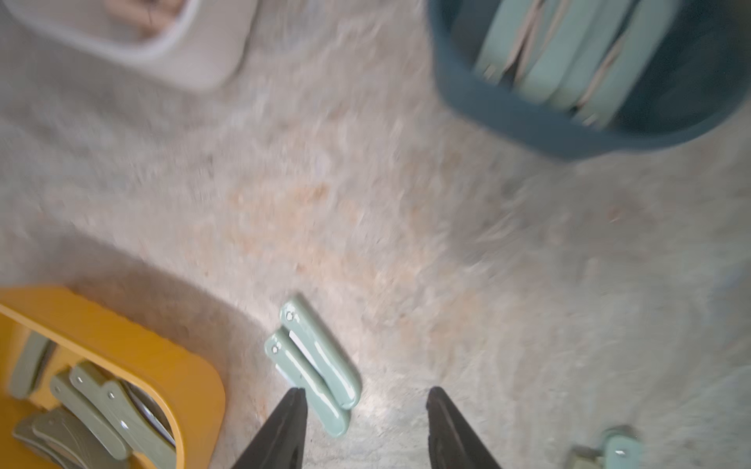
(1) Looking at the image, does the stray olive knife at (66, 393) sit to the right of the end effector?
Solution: no
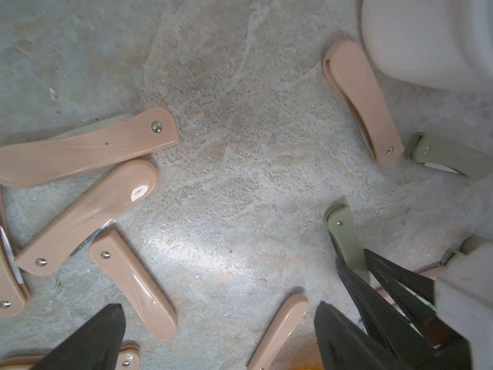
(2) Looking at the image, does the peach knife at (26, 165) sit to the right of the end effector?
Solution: no
